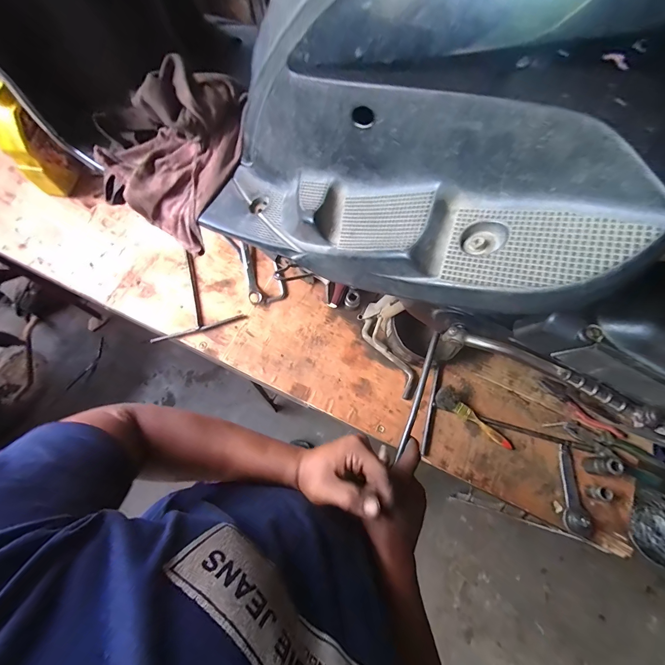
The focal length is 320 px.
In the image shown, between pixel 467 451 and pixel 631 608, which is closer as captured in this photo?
pixel 467 451

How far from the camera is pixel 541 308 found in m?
0.216

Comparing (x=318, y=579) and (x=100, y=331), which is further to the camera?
(x=100, y=331)

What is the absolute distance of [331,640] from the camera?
0.222 m

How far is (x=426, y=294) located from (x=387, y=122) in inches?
5.13

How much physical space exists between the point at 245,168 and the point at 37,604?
0.459 meters

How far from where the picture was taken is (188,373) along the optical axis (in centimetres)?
129.5

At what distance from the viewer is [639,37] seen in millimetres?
130

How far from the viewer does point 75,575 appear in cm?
16.9

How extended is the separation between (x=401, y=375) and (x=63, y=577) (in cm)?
55.0

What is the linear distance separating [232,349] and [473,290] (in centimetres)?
50.9

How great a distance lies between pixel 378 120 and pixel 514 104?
0.307ft

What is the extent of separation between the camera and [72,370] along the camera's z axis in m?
1.258

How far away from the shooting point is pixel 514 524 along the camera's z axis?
3.846 feet

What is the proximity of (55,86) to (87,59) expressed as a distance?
6.0cm

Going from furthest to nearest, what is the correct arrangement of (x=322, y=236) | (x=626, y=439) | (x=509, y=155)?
(x=626, y=439) → (x=322, y=236) → (x=509, y=155)

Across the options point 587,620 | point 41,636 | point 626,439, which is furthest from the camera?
point 587,620

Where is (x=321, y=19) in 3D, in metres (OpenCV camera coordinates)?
(-0.008, -0.215, 0.222)

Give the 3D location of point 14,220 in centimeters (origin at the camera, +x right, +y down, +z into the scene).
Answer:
(-67.1, -23.5, 68.0)

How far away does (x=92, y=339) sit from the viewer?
1.294 metres

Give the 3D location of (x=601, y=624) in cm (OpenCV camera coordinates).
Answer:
(92.4, 100.4, 110.9)

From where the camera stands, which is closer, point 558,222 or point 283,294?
point 558,222

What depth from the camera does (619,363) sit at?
0.925 feet
